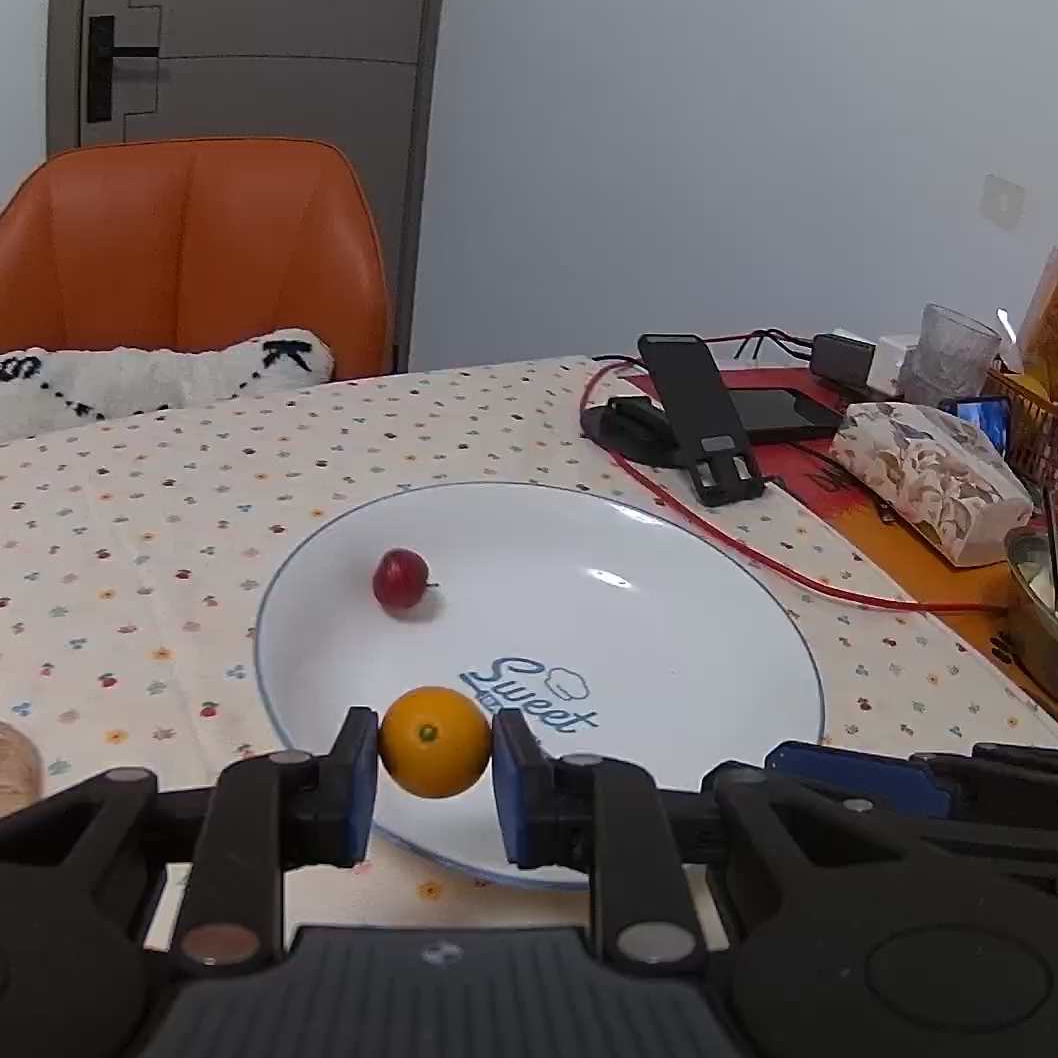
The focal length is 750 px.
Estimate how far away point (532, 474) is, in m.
0.442
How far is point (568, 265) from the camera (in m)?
1.327
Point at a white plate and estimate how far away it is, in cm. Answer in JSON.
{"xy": [634, 641], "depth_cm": 31.3}
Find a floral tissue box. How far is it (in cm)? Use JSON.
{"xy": [934, 465], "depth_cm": 41.2}
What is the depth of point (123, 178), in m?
0.695
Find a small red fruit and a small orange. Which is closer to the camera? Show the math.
Small red fruit: pixel (400, 578), depth ≈ 29.9 cm
Small orange: pixel (434, 731), depth ≈ 14.2 cm
Depths: 14.2 < 29.9
Closer to the camera: small orange
